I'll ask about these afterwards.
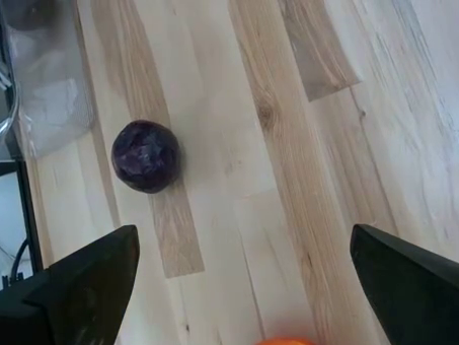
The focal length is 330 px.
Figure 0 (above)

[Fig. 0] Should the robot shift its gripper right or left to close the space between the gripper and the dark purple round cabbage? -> left
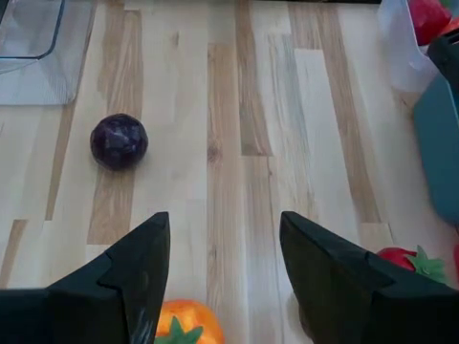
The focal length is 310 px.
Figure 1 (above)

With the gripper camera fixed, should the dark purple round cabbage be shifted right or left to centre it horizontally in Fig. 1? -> right
